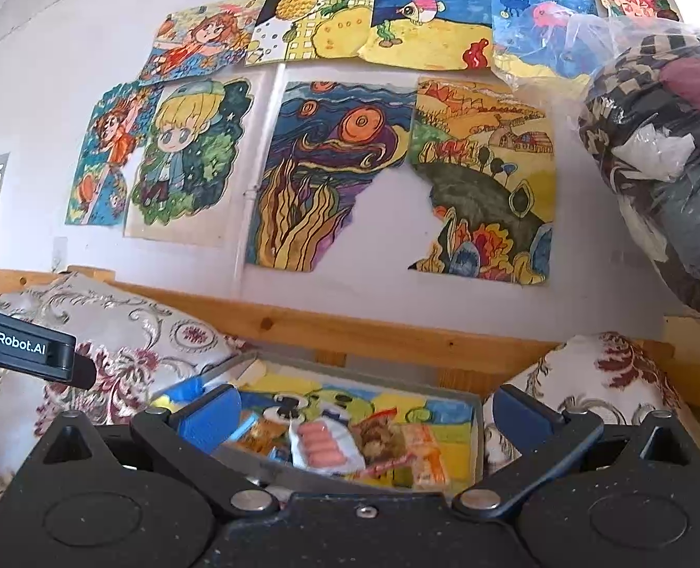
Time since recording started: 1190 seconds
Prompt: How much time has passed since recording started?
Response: 1190 seconds

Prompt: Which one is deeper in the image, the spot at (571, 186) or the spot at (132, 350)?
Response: the spot at (571, 186)

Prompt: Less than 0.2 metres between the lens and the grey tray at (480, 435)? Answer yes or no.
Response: no

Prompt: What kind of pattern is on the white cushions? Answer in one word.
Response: floral

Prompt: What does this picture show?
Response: A robot gripper faces a shallow tray of packaged food set between two patterned cushions, with colourful drawings on the wall behind.

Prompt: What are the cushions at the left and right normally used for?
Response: resting or leaning on

